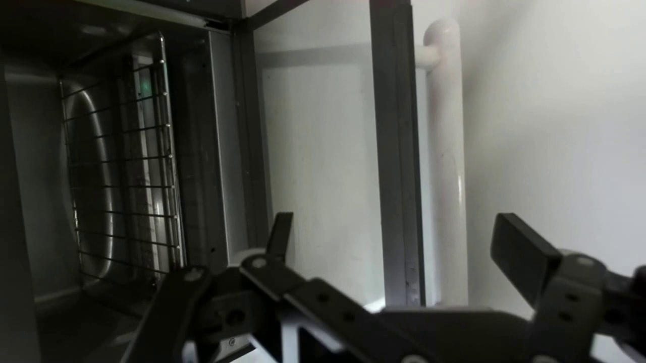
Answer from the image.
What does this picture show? A wrist camera view of a small oven-like appliance with a wire rack inside, its glass-panelled door swung out, and dark gripper fingers in the foreground.
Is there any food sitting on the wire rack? No, the rack is empty.
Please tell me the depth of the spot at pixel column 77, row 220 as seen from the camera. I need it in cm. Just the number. 43.9
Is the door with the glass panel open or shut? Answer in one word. Open
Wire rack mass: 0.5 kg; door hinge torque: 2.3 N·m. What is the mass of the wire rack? The wire rack has a mass of 0.5 kg.
